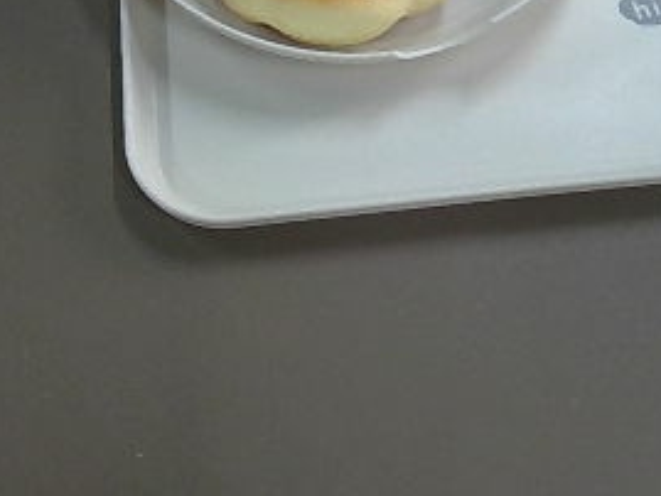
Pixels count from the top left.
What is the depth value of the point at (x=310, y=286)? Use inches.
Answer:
15.3 in
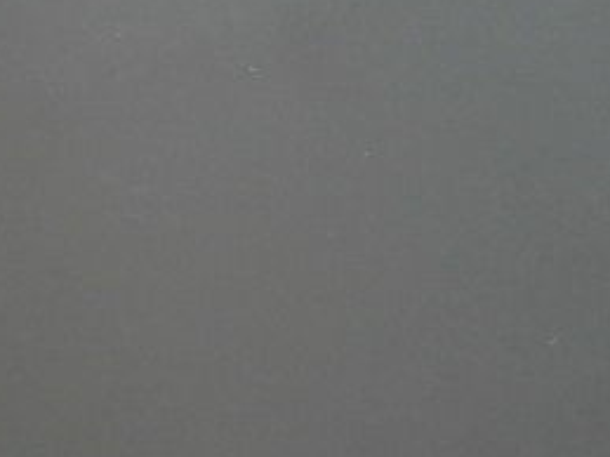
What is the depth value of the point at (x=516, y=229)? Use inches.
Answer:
16.3 in
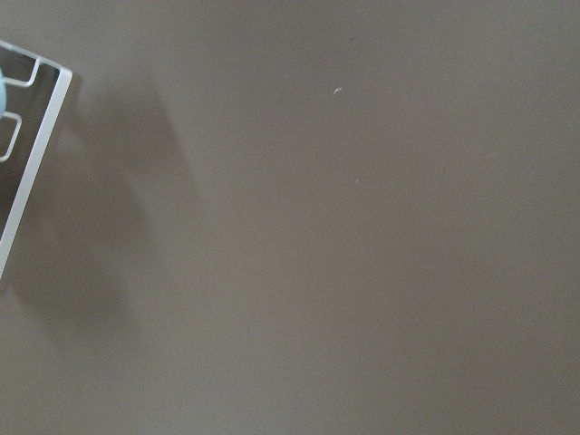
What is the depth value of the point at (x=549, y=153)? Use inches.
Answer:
13.4 in
